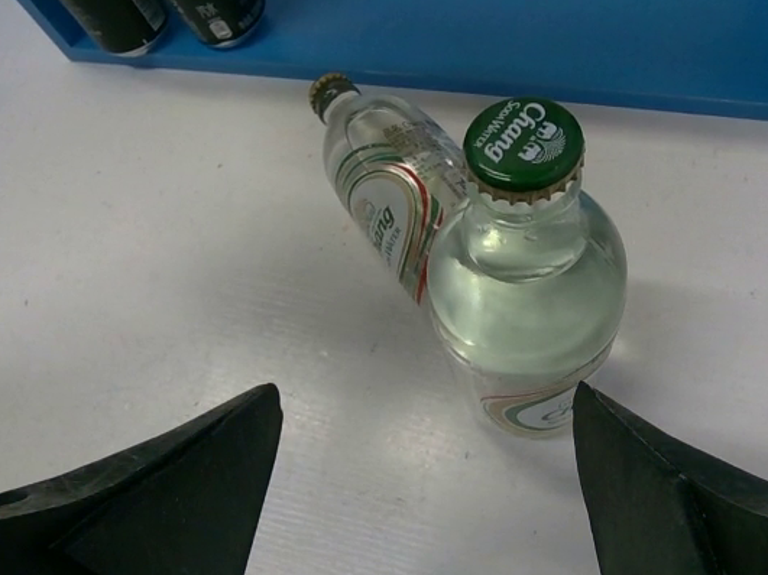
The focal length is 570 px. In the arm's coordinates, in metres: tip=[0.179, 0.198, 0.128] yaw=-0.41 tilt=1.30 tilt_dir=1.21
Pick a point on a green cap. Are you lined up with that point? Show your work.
Green cap: at (524, 146)
Where the gripper would land, going straight down: (479, 481)
Gap right in the picture ≈ 0.029 m
Gap up in the picture ≈ 0.045 m
Picture right, in the arm's axes = (cos(yaw), sin(yaw)) = (cos(-0.41), sin(-0.41)) = (0.917, -0.399)
Picture up, in the arm's axes = (-sin(yaw), cos(yaw)) = (0.399, 0.917)
Move = gap right × picture right + gap up × picture up = 0.029 × (0.917, -0.399) + 0.045 × (0.399, 0.917) = (0.045, 0.030) m
New position = tip + move = (0.179, 0.198) + (0.045, 0.030) = (0.224, 0.228) m
Distance to move = √(0.045² + 0.030²) = 0.054 m
Lined up (within 0.02 m)? 0.054 ≥ 0.02, so no
